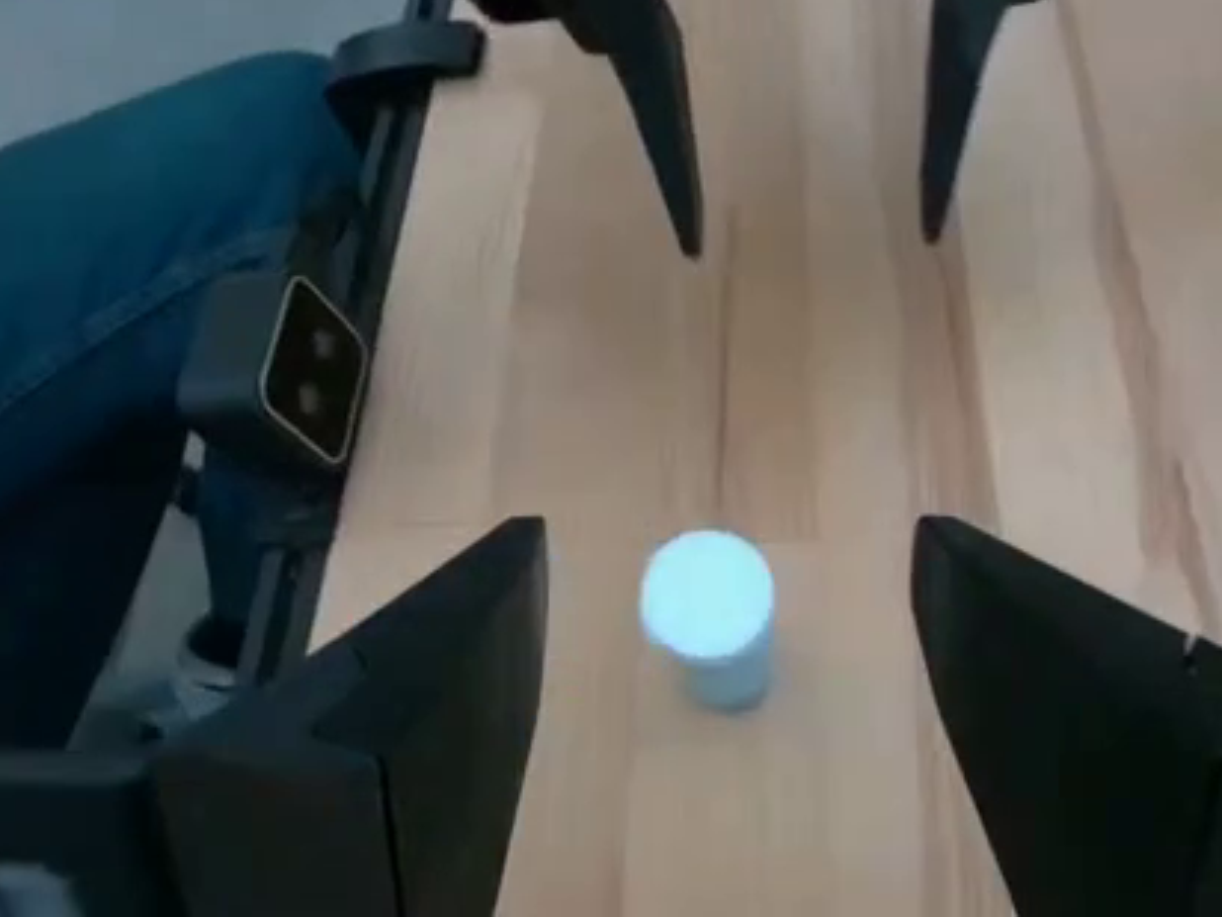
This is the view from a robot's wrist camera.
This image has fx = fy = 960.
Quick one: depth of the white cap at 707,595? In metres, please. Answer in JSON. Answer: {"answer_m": 0.188}
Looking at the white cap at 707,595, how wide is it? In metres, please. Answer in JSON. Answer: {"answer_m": 0.026}
